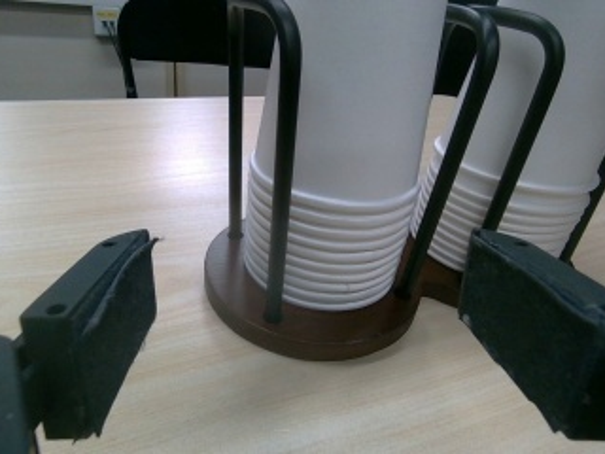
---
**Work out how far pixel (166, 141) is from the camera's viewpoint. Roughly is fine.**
37 cm

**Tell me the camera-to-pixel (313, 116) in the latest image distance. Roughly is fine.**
14 cm

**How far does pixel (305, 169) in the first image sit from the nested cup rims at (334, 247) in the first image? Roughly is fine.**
3 cm

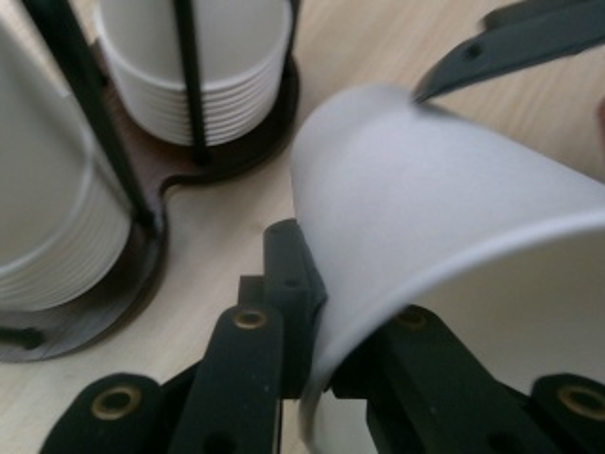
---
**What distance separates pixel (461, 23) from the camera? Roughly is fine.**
25 cm

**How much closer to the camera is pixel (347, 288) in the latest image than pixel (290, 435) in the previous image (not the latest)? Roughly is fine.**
6 cm

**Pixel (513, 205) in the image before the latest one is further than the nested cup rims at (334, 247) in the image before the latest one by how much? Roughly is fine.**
3 cm

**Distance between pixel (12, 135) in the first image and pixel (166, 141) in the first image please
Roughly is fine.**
13 cm

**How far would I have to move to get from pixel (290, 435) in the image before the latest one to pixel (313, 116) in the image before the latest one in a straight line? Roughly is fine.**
11 cm

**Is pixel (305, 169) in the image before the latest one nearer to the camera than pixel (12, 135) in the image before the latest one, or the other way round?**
pixel (305, 169) in the image before the latest one

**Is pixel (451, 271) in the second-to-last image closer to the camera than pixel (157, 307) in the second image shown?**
no

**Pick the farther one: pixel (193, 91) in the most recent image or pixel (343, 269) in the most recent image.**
pixel (193, 91) in the most recent image

